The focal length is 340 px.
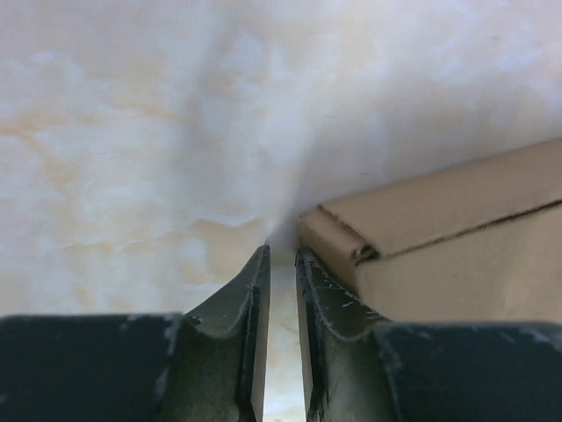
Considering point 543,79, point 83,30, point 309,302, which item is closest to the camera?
point 309,302

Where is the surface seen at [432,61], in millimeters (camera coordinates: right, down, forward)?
(63, -64, 145)

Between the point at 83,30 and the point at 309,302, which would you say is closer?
the point at 309,302

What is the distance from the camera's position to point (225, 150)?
141 mm

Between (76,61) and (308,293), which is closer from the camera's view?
(308,293)

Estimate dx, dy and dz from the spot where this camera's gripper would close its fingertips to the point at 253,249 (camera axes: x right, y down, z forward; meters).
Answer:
(-0.015, -0.003, 0.002)

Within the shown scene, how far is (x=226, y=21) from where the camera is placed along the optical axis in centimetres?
13.1

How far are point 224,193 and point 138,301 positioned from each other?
61mm

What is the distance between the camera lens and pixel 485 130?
0.508 feet

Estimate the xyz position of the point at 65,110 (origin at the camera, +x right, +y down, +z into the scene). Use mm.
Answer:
(-84, -39, 130)

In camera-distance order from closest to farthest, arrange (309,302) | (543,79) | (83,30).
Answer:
(309,302)
(83,30)
(543,79)

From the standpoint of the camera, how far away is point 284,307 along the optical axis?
0.160 metres

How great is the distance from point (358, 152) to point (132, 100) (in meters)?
0.094

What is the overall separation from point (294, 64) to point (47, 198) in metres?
0.112

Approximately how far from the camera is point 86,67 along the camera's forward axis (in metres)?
0.128

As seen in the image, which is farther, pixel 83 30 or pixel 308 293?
pixel 83 30

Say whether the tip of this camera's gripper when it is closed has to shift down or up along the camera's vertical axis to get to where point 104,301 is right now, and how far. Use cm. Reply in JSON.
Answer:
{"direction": "down", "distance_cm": 2.0}

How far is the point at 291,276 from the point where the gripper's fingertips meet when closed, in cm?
1.3

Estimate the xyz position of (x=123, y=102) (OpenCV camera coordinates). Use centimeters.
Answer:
(-6.3, -4.2, 13.2)

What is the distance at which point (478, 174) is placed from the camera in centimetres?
14.8

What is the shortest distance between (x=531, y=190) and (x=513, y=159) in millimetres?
25

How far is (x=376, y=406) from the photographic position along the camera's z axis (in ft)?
0.115

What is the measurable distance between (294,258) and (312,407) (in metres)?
0.086

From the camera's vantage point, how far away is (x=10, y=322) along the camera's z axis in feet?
0.113

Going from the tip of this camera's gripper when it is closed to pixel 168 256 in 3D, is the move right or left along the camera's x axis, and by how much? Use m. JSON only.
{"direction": "left", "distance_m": 0.051}

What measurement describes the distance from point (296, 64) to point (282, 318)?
11.2cm

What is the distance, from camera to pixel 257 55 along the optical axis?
0.135 m
